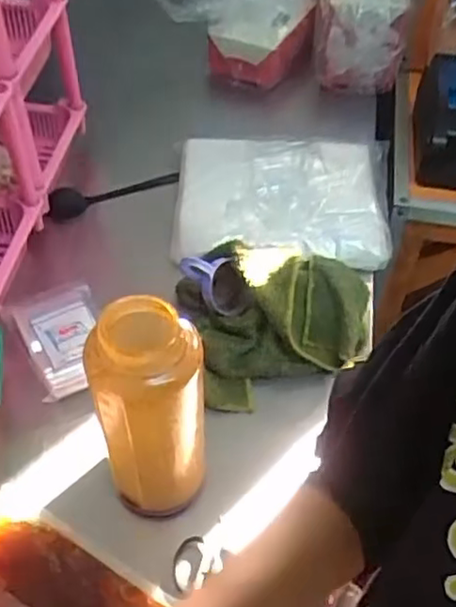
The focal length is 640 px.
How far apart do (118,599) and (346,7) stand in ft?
2.711

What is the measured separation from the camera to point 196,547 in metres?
0.538

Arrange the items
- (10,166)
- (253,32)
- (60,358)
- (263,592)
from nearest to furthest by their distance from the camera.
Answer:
(263,592) → (60,358) → (10,166) → (253,32)

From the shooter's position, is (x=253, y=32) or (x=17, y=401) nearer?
(x=17, y=401)

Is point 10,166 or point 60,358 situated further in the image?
point 10,166

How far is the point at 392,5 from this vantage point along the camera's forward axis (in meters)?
0.963

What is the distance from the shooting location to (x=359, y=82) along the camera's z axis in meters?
1.016

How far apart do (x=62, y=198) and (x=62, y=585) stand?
0.504 metres

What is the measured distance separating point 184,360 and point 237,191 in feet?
1.405

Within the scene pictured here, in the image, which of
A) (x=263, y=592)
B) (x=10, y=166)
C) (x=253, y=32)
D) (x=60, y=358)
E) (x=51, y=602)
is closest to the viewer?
(x=263, y=592)

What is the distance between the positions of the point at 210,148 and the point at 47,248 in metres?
0.248

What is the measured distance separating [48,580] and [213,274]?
1.088 feet

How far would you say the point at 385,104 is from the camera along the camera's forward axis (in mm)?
1046

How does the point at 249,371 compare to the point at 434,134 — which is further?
the point at 434,134

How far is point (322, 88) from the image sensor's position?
101.2cm

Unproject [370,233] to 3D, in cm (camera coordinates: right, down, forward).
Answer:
(17.1, -8.2, 78.4)

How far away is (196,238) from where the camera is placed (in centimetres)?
77.0

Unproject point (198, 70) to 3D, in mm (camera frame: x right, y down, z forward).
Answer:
(-46, -364, 1065)

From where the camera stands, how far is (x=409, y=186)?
2.877 feet

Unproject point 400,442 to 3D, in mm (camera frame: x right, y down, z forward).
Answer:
(89, 71, 324)

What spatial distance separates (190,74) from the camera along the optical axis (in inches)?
41.94

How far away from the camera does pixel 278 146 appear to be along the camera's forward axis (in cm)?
86.9

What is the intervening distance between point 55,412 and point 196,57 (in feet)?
2.160
